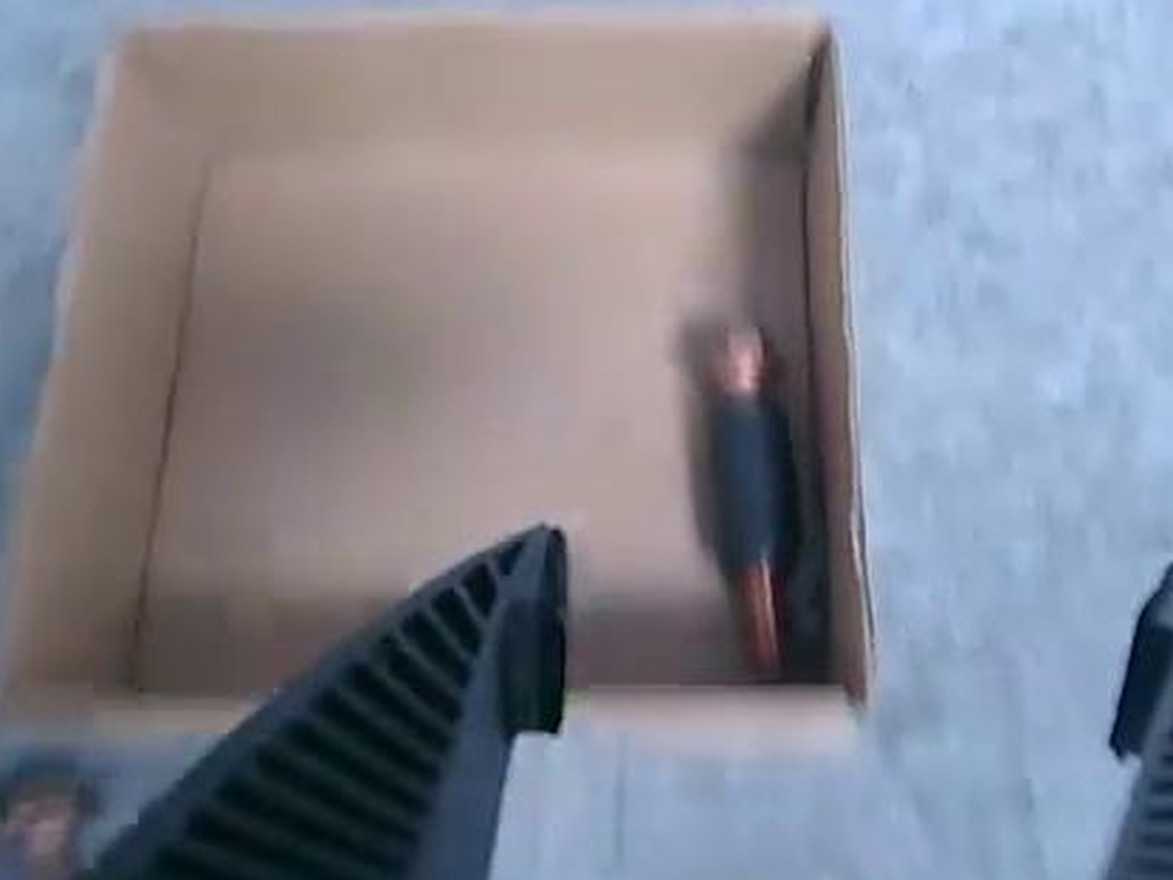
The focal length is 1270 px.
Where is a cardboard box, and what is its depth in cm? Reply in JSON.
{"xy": [404, 269], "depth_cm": 30.9}
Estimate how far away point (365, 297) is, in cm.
30.7
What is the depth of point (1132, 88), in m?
0.32
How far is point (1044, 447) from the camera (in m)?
0.29
